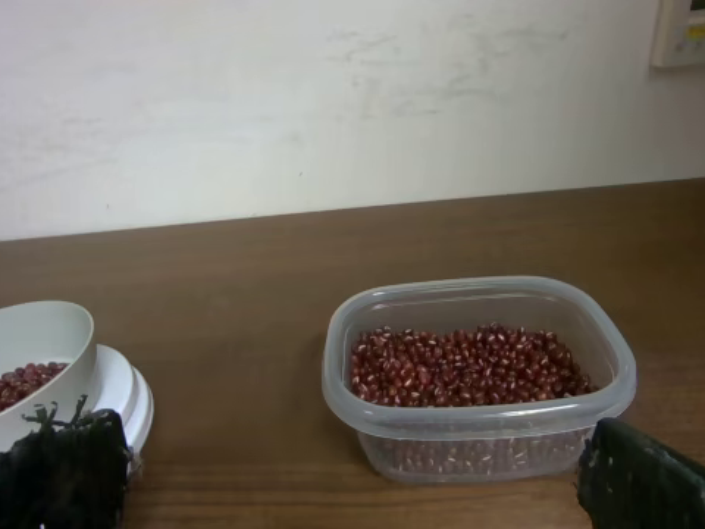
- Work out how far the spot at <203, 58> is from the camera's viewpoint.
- About 54.4 centimeters.
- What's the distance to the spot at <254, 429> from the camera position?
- About 32.1 centimeters.
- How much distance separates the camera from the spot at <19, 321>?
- About 32.6 centimeters.
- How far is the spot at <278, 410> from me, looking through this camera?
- About 33.4 centimeters.
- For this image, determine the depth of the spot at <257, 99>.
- About 56.6 centimeters.
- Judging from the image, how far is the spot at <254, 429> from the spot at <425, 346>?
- About 12.8 centimeters.
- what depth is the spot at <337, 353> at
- About 26.8 centimeters.
